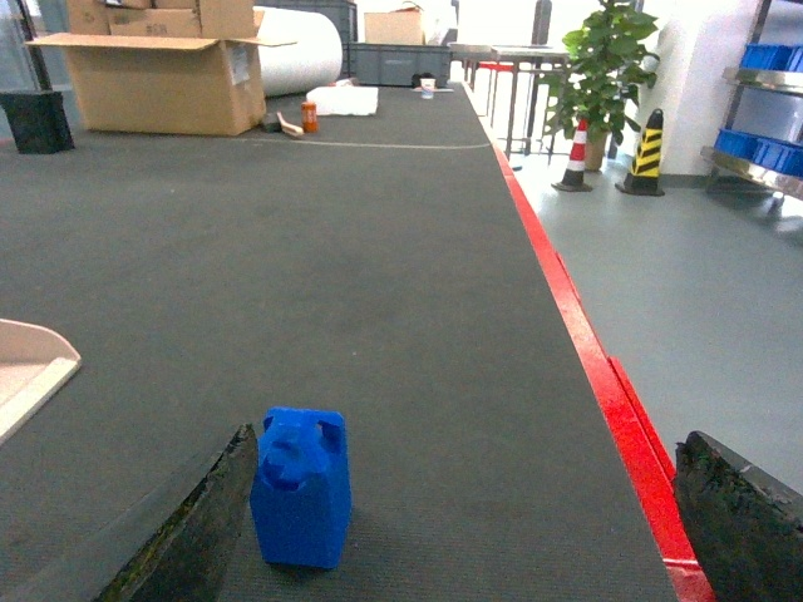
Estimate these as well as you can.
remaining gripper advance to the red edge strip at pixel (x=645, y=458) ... 19.7 cm
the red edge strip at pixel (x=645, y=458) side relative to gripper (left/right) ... right
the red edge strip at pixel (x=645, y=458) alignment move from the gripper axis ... 16.5 cm to the right; 21.5 cm down
